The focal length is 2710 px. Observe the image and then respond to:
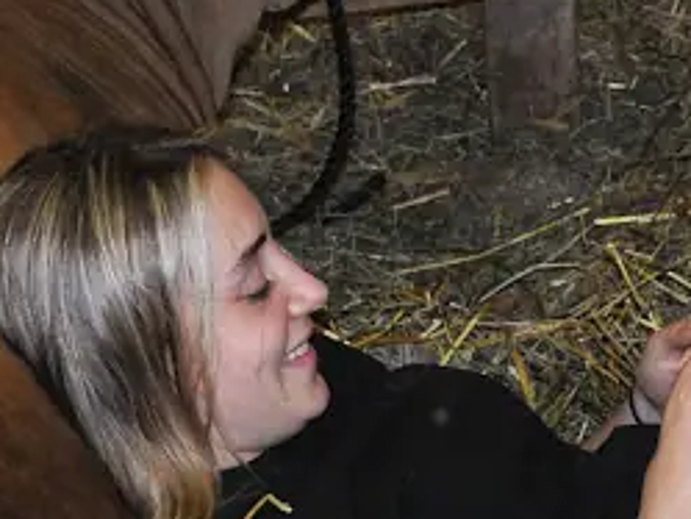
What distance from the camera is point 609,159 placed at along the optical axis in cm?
487

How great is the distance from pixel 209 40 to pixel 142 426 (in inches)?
46.0

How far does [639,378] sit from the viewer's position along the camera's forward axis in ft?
11.2

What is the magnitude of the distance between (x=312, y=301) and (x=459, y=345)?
56.3 inches

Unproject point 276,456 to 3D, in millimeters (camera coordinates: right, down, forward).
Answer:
(-80, 234, 3272)

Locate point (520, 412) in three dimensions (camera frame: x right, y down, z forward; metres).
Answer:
(0.21, 0.19, 3.32)

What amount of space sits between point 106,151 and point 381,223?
72.9 inches

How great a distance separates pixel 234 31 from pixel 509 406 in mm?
1072

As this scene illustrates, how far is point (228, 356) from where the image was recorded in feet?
10.1

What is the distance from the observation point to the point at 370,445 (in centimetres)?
325

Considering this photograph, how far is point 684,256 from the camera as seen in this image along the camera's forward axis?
15.1 ft

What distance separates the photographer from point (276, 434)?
3.19 meters

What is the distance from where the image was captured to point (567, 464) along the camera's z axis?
325 cm

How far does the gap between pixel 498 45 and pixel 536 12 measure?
0.33 ft

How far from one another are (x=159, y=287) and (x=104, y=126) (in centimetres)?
59

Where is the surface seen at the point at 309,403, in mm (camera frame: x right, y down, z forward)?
(-40, 166, 3163)

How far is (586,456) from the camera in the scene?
3269 mm

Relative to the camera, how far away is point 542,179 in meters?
4.88
